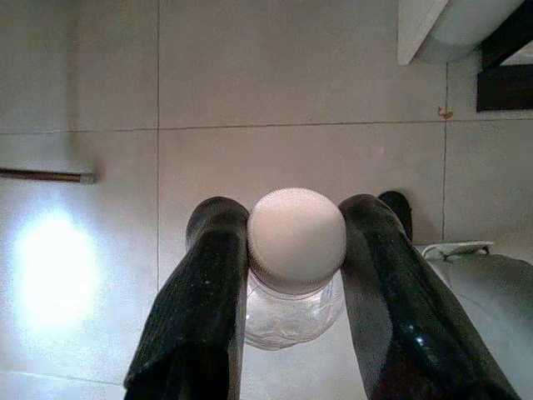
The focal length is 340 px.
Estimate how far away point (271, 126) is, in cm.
65.8
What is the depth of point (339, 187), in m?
0.634
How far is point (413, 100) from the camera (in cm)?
60.5
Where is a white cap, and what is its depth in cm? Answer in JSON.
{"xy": [296, 228], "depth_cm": 8.6}
